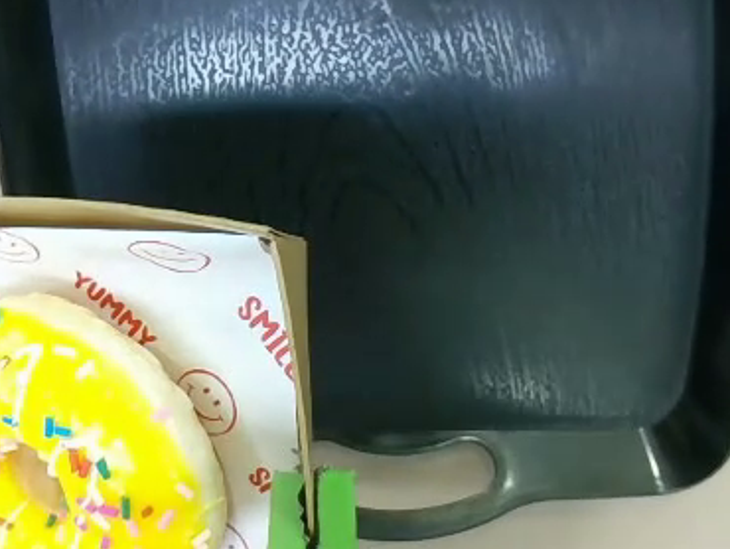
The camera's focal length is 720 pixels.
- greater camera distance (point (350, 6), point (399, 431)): point (399, 431)
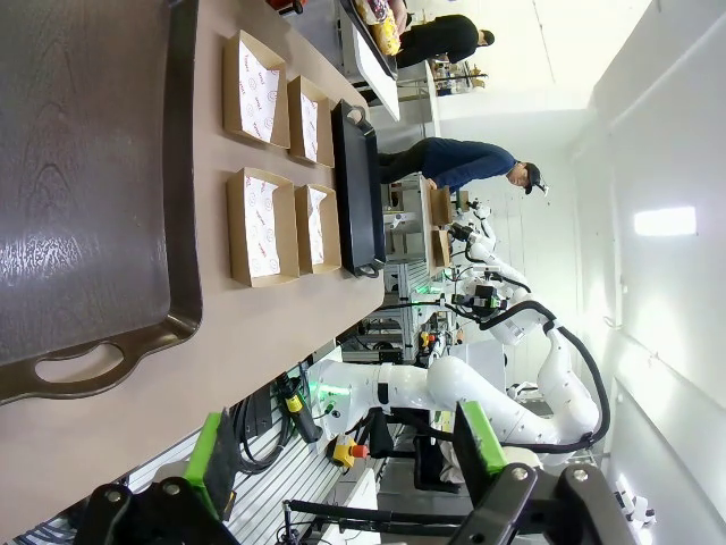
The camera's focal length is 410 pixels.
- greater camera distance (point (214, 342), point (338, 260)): point (338, 260)
